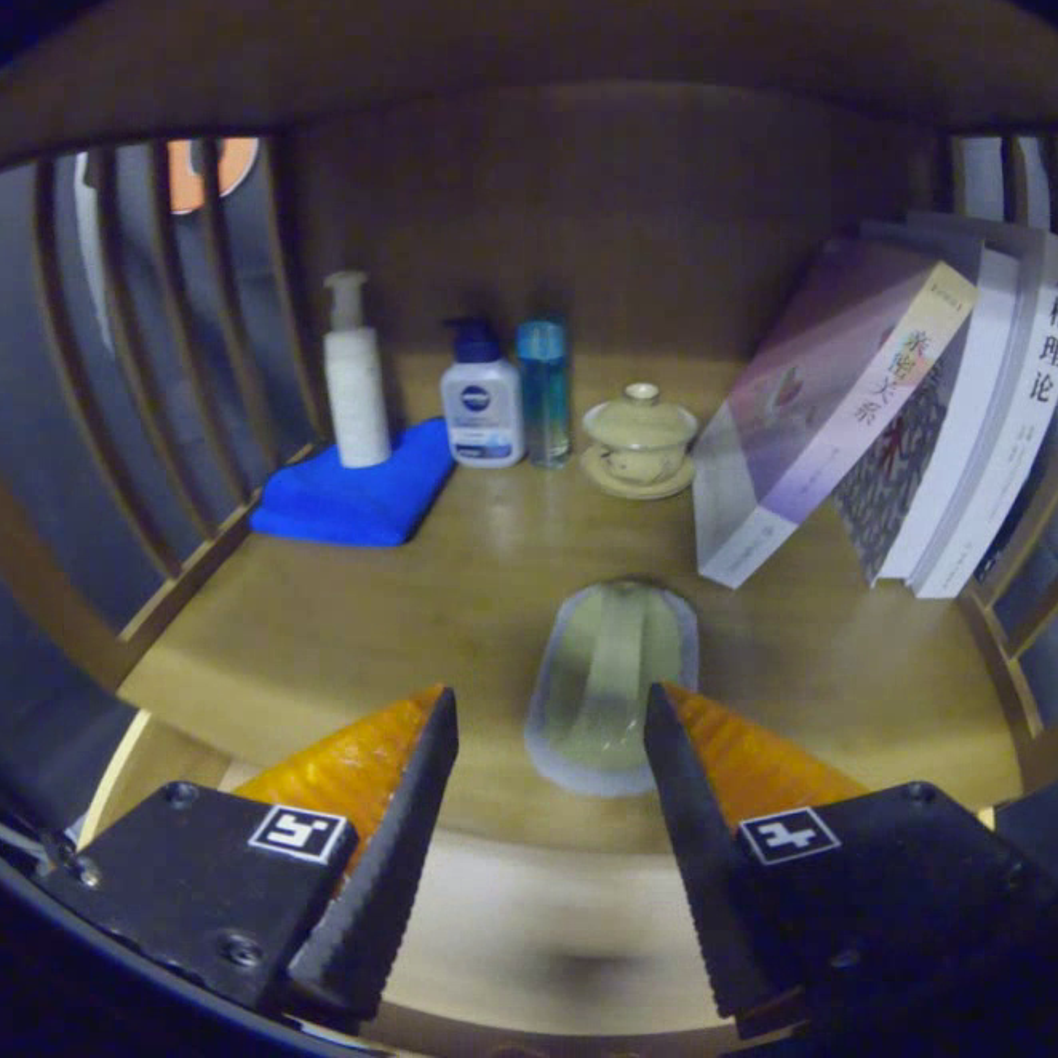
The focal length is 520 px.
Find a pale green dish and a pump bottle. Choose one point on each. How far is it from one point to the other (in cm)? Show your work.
Pale green dish: pixel (611, 683), depth ≈ 19.0 cm
Pump bottle: pixel (483, 406), depth ≈ 38.9 cm
Gap across the image ≈ 18.0 cm
Depth gap = 38.9 - 19.0 = 19.9 cm
Distance = √(gap across the image² + depth gap²) = √(18.0² + 19.9²) = 26.8 cm
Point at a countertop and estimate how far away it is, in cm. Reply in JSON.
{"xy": [294, 627], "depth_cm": 27.2}
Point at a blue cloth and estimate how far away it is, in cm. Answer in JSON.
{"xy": [358, 496], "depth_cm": 35.5}
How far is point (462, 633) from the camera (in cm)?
27.4
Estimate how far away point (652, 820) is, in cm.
17.1
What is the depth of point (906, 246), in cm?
19.9
